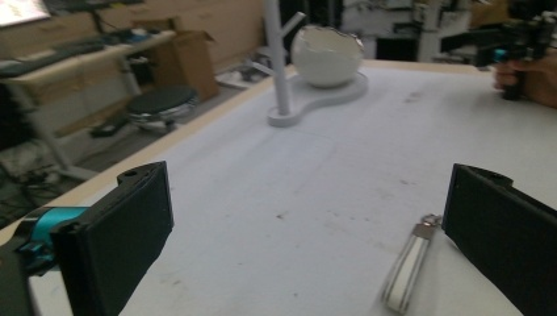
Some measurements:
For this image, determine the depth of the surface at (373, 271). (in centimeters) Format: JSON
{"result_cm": 23.6}

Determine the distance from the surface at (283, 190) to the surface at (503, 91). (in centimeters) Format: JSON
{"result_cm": 40.2}

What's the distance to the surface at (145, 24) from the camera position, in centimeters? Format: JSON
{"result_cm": 214.6}

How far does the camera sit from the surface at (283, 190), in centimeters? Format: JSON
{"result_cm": 33.9}

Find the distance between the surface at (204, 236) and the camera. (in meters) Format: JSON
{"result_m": 0.292}

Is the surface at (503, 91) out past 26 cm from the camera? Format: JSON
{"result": true}

